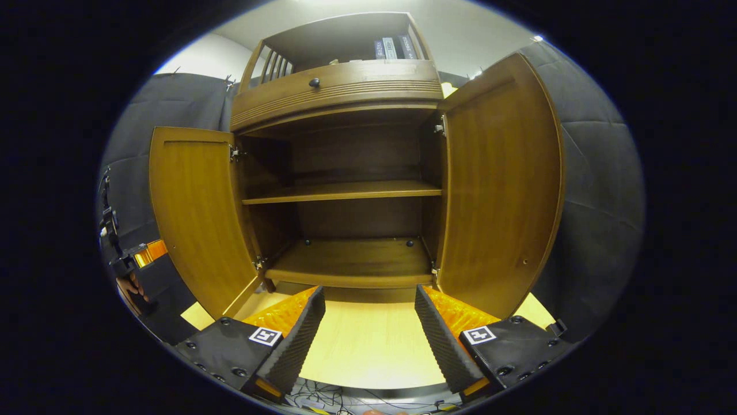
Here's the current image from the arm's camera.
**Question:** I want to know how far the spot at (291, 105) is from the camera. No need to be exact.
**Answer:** Maybe 12 in.

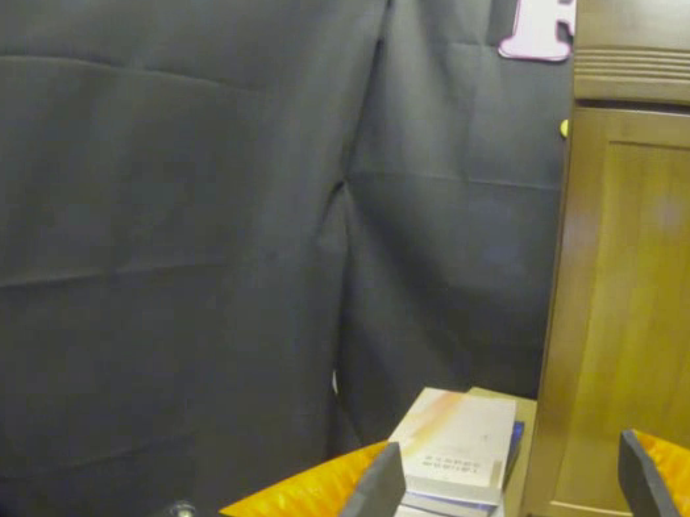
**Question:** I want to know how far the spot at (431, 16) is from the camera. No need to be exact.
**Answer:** Maybe 27 in.

